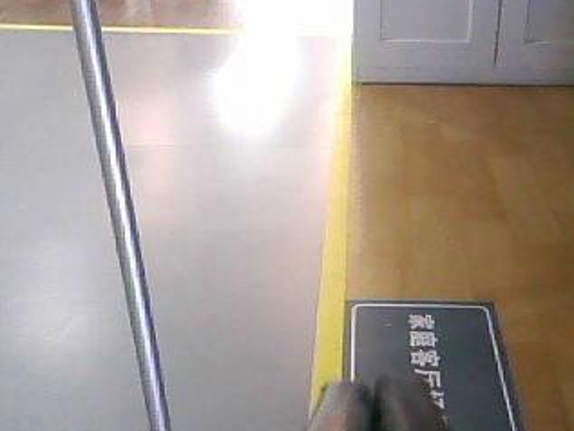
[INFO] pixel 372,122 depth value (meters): 2.8
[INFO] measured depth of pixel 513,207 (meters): 2.2
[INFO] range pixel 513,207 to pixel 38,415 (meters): 1.2
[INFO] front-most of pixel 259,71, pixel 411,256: pixel 411,256
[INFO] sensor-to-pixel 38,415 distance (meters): 1.6
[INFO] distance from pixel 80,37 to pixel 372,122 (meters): 2.0
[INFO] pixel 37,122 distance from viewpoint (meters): 2.9
